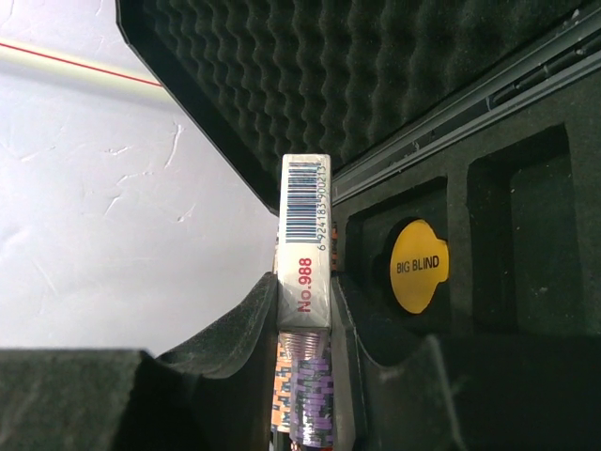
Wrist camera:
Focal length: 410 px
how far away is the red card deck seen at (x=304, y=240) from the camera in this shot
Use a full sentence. The estimated depth of the red card deck seen at (x=304, y=240) from the camera is 13.8 cm.
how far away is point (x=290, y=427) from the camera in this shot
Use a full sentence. The estimated depth of point (x=290, y=427) from the camera is 24.8 cm.
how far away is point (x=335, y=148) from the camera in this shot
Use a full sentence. The estimated depth of point (x=335, y=148) from the camera is 26.5 cm.
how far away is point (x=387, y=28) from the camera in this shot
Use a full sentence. The estimated depth of point (x=387, y=28) from the camera is 18.4 cm.
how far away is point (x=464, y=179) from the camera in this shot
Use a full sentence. The estimated depth of point (x=464, y=179) from the camera is 15.5 cm.
